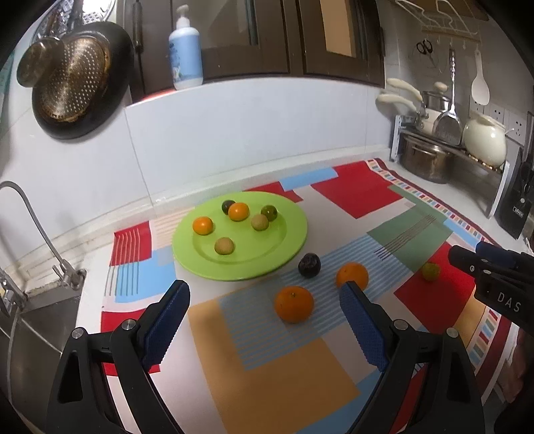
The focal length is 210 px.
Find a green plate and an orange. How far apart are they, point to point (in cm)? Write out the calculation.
Green plate: at (258, 253), depth ≈ 29.2 cm
Orange: at (293, 302), depth ≈ 19.5 cm
Gap across the image ≈ 5.3 cm
Depth gap = 29.2 - 19.5 = 9.7 cm
Straight-line distance = sqrt(gap across the image^2 + depth gap^2) = sqrt(5.3^2 + 9.7^2) = 11.1 cm
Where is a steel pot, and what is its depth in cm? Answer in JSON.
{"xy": [429, 162], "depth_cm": 43.2}
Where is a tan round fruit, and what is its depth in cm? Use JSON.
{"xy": [225, 246], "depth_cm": 28.5}
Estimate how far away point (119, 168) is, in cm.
30.5
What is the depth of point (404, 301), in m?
0.201
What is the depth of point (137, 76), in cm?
26.9
